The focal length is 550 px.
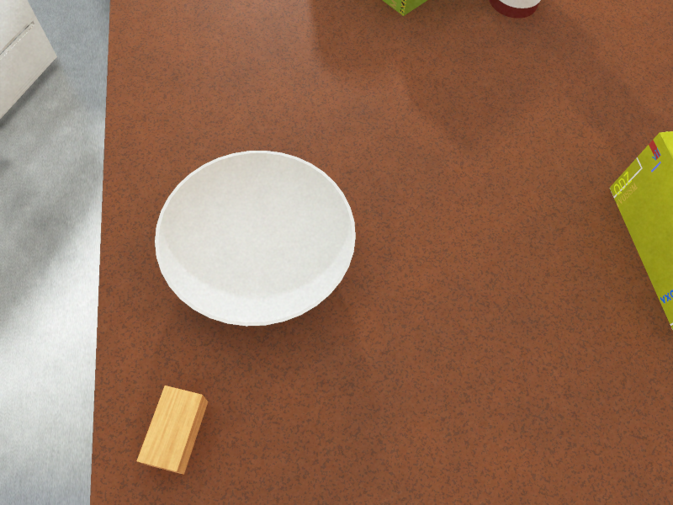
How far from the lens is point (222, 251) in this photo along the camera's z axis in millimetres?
524

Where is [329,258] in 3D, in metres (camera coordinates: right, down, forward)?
(-0.007, 0.006, 0.512)

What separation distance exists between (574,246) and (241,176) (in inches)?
13.40

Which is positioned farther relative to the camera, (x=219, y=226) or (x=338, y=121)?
(x=338, y=121)

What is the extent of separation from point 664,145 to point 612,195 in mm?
91

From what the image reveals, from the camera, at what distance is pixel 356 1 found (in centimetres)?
69.4

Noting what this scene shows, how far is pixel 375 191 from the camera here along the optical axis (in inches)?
22.37

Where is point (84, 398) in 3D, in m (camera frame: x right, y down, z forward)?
(-0.593, 0.344, 1.291)

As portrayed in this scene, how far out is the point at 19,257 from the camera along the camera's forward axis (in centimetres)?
144.1

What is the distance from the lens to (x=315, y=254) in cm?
52.4

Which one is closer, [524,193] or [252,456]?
[252,456]

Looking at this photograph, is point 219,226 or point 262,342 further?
point 219,226

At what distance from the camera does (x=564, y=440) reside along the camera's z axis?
46.6 centimetres

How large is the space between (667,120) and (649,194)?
166mm

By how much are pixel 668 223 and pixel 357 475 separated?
0.361 m

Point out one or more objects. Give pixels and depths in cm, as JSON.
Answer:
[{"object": "block", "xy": [173, 430], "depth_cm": 42.6}, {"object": "bowl", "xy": [255, 238], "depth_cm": 53.2}]

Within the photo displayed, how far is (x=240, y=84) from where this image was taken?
62.3 centimetres

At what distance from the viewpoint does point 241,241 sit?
530 mm
